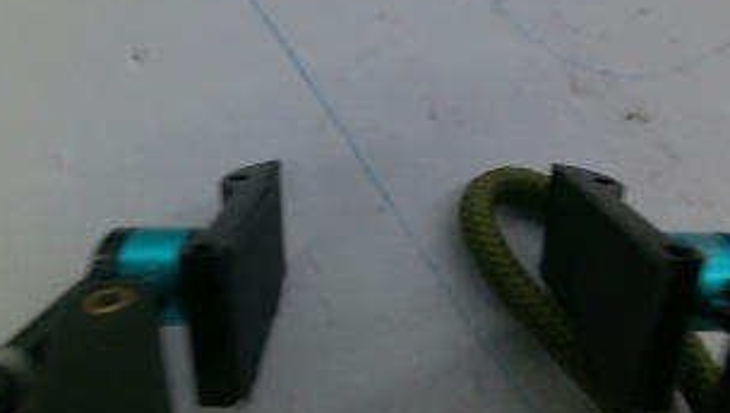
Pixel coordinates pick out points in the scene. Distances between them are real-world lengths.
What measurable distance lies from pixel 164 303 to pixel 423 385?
0.168ft

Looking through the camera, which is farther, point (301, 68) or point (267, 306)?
point (301, 68)

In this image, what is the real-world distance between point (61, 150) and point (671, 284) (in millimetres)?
124

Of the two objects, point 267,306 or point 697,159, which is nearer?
point 267,306

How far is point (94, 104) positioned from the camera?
0.125m

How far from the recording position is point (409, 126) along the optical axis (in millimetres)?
122

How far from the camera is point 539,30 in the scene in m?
0.132

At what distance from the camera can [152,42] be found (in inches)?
5.17

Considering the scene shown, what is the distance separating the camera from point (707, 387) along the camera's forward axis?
0.266 feet

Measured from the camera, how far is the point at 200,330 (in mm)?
72

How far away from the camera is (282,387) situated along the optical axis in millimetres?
101

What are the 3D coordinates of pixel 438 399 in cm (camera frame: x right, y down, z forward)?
(1.4, 3.6, 10.0)

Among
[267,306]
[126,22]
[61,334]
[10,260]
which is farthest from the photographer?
[126,22]

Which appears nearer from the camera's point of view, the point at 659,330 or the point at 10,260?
the point at 659,330

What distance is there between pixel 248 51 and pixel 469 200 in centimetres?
6.7

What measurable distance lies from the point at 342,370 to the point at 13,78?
0.108 metres

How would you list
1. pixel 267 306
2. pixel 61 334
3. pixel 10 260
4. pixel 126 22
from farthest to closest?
pixel 126 22 > pixel 10 260 > pixel 267 306 > pixel 61 334

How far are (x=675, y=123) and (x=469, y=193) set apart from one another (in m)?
0.055

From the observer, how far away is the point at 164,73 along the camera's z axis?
0.419ft

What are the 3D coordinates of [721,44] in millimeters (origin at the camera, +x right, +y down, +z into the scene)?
(91, -41, 130)

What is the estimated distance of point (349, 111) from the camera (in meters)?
0.123

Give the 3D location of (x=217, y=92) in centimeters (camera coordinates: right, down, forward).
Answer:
(-3.6, -2.8, 12.5)
